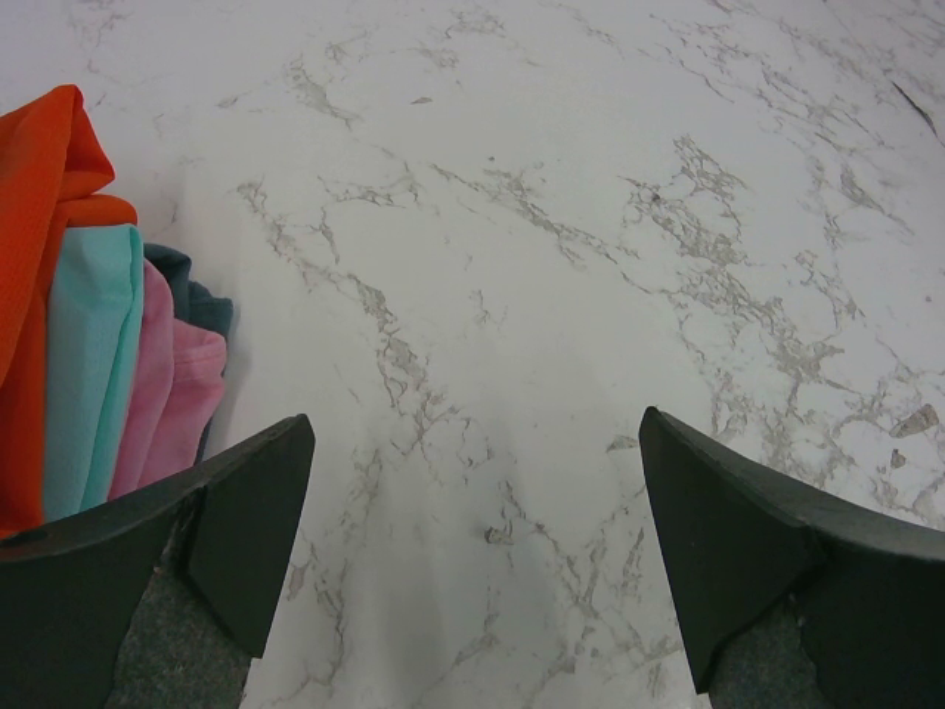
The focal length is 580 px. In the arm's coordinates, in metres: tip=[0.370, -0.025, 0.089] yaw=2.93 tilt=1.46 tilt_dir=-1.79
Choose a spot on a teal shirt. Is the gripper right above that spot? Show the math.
Teal shirt: pixel (96, 296)
Going straight down, the gripper lands at: (475, 520)
Error right in the image ≈ -0.114 m
Error up in the image ≈ 0.044 m
Image right, in the arm's axes = (cos(yaw), sin(yaw)) = (cos(2.93), sin(2.93)) = (-0.978, 0.210)
Image up, in the arm's axes = (-sin(yaw), cos(yaw)) = (-0.210, -0.978)
Move = error right × image right + error up × image up = -0.114 × (-0.978, 0.210) + 0.044 × (-0.210, -0.978) = (0.102, -0.067) m
Target = tip + move = (0.370, -0.025) + (0.102, -0.067) = (0.472, -0.092) m
Length of the move = √(0.102² + (-0.067)²) = 0.122 m
Lined up (within 0.02 m)? 0.122 ≥ 0.02, so no
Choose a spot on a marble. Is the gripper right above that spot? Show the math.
Marble: pixel (496, 228)
Going straight down, the gripper lands at: (475, 520)
Error right in the image ≈ 0.011 m
Error up in the image ≈ 0.143 m
Image right, in the arm's axes = (cos(yaw), sin(yaw)) = (cos(2.93), sin(2.93)) = (-0.978, 0.210)
Image up, in the arm's axes = (-sin(yaw), cos(yaw)) = (-0.210, -0.978)
Move = error right × image right + error up × image up = 0.011 × (-0.978, 0.210) + 0.143 × (-0.210, -0.978) = (-0.041, -0.138) m
Target = tip + move = (0.370, -0.025) + (-0.041, -0.138) = (0.329, -0.163) m
Length of the move = √((-0.041)² + (-0.138)²) = 0.144 m
Lined up (within 0.02 m)? 0.144 ≥ 0.02, so no
